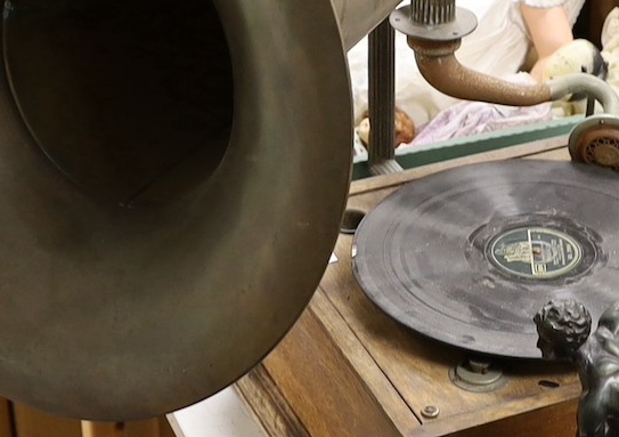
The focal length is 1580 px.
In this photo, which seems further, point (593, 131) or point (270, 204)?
point (593, 131)

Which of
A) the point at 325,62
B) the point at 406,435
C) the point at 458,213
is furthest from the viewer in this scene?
the point at 458,213

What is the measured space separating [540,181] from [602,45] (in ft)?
2.09

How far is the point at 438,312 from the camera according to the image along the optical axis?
1343mm

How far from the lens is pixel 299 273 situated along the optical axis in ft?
3.58

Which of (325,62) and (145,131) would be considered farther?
(145,131)

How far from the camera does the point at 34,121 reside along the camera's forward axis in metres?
1.39

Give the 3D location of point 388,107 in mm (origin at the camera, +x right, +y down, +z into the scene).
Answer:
(83, -117, 1668)

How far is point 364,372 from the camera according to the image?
133cm

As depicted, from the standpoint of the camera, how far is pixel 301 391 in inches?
59.6

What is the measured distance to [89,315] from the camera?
1.28 m

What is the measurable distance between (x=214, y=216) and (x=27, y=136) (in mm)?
253

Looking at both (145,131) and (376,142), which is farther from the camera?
(376,142)

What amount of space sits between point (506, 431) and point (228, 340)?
267 mm

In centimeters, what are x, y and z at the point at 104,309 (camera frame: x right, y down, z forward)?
(-16, 7, 128)

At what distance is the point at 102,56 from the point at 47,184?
0.41 feet

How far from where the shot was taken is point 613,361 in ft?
3.90

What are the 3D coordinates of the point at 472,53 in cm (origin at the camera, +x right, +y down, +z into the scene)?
(22, -22, 209)

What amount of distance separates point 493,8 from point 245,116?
39.7 inches

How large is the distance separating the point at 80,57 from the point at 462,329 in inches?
16.1

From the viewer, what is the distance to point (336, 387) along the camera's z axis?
1.41 metres

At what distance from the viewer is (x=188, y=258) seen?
1224mm

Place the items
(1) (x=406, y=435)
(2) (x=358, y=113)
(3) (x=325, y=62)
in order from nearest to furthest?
(3) (x=325, y=62) < (1) (x=406, y=435) < (2) (x=358, y=113)
